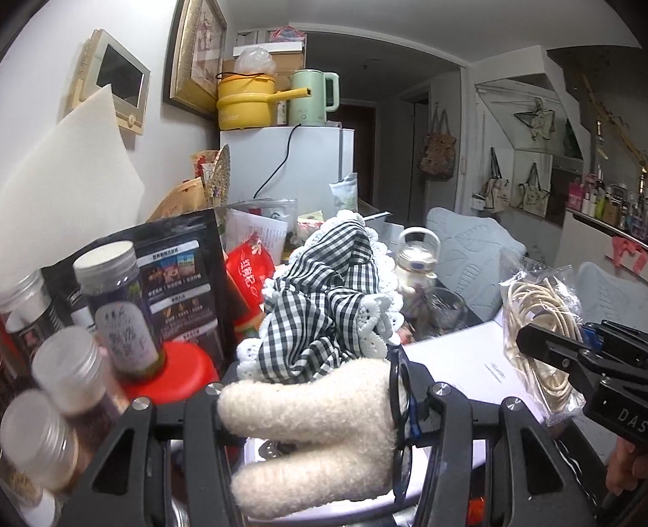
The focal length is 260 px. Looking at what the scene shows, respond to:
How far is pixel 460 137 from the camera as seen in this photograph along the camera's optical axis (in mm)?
1687

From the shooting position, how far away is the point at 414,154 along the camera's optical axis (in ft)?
9.239

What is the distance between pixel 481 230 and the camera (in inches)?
26.75

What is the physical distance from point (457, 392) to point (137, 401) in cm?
10.9

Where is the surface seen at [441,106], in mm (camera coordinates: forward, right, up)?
(1879, 1068, 1454)

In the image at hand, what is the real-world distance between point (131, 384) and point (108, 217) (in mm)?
282

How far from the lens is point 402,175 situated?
312.5 centimetres

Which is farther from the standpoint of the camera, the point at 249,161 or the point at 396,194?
the point at 396,194

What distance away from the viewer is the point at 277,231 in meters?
0.504

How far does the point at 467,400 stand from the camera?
0.218 feet

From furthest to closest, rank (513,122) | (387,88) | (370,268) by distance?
(387,88) → (513,122) → (370,268)

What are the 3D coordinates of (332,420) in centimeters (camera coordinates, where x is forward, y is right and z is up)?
(6.2, 0.2, -4.3)

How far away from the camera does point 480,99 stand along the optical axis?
1.470 m

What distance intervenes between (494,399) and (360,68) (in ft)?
8.796

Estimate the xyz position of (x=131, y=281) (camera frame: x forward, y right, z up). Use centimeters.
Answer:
(16.0, -15.0, -1.3)

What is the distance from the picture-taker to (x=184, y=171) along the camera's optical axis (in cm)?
70.2

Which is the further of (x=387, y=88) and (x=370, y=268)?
(x=387, y=88)

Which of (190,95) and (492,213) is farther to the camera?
(492,213)

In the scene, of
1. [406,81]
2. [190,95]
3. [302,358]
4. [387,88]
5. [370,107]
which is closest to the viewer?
[302,358]

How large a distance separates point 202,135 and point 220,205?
460 mm

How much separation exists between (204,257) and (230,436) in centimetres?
26.2

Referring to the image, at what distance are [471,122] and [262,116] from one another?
1632 millimetres

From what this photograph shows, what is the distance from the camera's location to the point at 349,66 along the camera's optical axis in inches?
75.77
